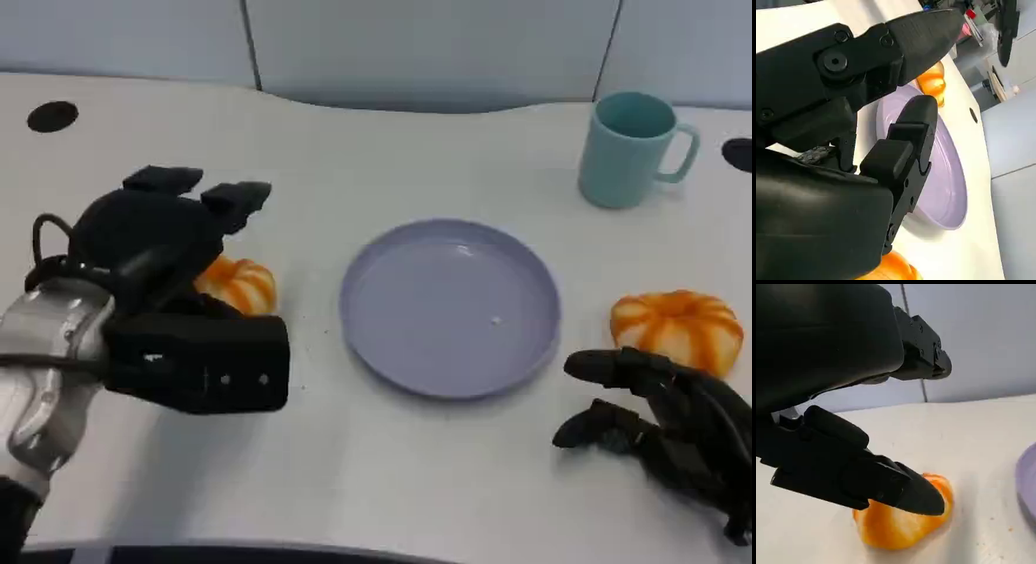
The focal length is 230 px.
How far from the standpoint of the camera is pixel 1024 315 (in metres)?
0.416

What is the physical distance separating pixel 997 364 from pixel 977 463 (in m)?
0.266

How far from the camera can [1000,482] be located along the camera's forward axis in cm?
26.9

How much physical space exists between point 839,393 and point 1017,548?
21.67 inches

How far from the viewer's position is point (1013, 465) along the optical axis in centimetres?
28.9

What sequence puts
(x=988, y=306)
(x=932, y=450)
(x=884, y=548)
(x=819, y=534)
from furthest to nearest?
(x=988, y=306) → (x=932, y=450) → (x=819, y=534) → (x=884, y=548)

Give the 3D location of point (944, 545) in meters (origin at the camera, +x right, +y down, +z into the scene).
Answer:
(0.045, 0.115, 0.212)

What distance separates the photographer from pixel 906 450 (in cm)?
39.1

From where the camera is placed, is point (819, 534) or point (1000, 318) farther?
point (1000, 318)

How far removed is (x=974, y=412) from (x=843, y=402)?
0.361m

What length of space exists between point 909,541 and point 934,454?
6.57 inches

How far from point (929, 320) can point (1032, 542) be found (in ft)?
1.398

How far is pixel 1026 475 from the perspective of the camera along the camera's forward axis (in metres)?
0.251

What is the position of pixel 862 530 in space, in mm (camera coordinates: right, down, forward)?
(-32, 102, 220)

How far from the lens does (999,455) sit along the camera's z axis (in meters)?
0.318

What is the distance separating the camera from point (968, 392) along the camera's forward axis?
527 millimetres

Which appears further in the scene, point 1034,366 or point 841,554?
point 1034,366

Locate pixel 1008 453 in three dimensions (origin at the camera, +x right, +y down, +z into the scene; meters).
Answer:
(0.160, 0.042, 0.317)

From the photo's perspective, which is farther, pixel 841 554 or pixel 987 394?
pixel 987 394

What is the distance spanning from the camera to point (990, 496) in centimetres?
25.2

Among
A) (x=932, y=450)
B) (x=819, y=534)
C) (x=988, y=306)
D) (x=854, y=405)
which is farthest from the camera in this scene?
(x=854, y=405)

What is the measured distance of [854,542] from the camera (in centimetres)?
24.1

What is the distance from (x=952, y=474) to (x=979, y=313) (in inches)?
12.73
